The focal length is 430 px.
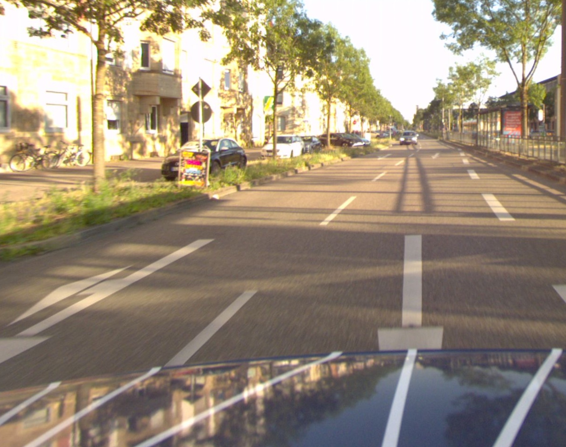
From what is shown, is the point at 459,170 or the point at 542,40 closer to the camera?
the point at 459,170

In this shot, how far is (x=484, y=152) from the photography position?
75.0 feet

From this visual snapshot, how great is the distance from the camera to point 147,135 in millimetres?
27473

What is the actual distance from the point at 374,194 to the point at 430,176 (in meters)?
4.33

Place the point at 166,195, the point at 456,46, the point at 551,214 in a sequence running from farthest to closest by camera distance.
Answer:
the point at 456,46, the point at 166,195, the point at 551,214

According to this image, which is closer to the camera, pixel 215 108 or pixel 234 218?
pixel 234 218

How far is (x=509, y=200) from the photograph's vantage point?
8.80 m

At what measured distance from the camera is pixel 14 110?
19625 millimetres

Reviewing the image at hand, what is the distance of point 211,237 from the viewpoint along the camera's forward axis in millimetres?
7845

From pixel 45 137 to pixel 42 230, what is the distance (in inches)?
551

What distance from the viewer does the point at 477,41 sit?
57.9 ft

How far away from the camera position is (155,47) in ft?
83.8

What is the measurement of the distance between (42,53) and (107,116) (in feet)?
15.5

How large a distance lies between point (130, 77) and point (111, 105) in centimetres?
199

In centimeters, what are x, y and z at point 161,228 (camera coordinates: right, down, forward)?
(-203, 2, 890)

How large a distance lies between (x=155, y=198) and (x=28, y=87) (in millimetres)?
12240

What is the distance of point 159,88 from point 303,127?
1437 inches

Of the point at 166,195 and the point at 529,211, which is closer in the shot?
the point at 529,211

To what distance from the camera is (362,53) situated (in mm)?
32042

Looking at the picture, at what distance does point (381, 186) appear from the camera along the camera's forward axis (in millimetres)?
12340

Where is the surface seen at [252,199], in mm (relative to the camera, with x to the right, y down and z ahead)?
(-659, -642, 11792)

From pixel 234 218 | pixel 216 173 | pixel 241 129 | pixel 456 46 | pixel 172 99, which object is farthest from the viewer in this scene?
pixel 241 129

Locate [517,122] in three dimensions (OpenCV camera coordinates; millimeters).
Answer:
(12023, -4948, 19529)
